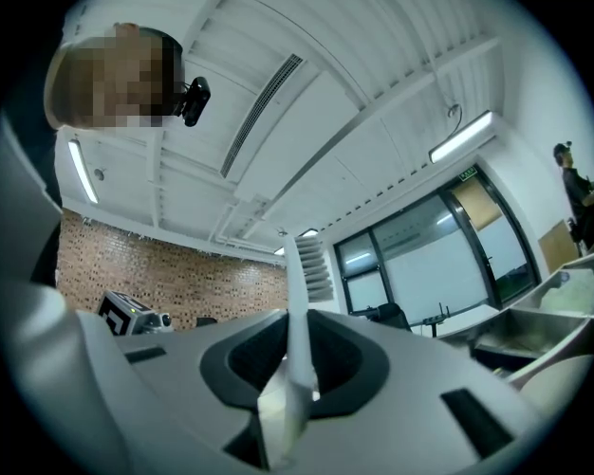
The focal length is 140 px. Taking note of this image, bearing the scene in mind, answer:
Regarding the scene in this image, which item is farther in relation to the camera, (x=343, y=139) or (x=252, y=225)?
(x=252, y=225)

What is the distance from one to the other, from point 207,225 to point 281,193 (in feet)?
5.598

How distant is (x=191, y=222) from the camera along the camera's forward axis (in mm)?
2451

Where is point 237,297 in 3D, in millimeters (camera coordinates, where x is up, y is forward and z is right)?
(-1315, 2919, -1305)

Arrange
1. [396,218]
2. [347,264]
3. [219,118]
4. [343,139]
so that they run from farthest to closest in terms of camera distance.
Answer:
[347,264]
[396,218]
[343,139]
[219,118]

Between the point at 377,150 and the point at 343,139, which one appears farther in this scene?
the point at 377,150

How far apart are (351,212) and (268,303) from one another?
286.4 cm

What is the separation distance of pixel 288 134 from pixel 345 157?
1.033 metres

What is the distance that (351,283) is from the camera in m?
2.942

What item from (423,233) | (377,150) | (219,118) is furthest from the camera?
(423,233)

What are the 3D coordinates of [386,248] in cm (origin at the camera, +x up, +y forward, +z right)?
(-22.8, 259.6, 178.5)

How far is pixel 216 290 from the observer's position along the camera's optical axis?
8.866 ft

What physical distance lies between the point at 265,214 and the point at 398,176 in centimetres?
245.9

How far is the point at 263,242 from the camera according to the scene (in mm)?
3542

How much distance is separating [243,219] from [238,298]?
172.3 centimetres

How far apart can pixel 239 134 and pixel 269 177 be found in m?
0.565

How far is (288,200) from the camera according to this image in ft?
7.990

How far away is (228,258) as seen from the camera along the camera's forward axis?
10.241ft

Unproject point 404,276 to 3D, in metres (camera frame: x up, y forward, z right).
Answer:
(-0.708, 2.211, 1.951)

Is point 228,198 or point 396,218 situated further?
point 396,218

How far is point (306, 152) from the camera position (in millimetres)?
1353

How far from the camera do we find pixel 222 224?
244.4 cm

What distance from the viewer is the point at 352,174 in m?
2.106
